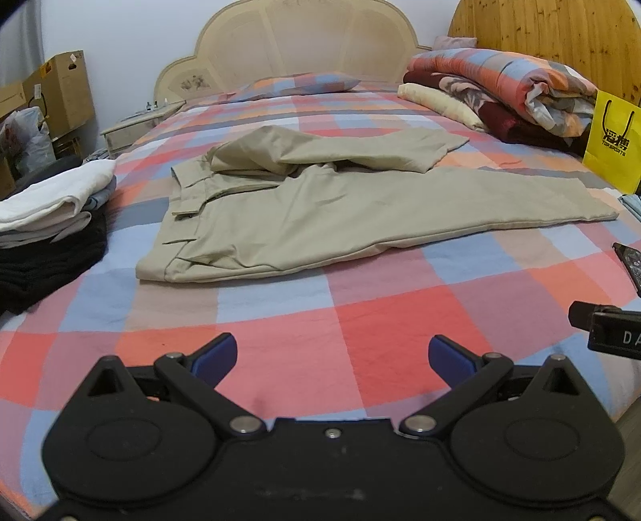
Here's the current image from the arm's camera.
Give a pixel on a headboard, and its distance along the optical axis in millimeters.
x=289, y=44, 1356 mm

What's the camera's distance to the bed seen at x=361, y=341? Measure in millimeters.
approx. 205 mm

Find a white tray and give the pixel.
white tray not visible

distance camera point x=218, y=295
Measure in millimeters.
approx. 249 mm

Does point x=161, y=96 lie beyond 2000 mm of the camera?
no

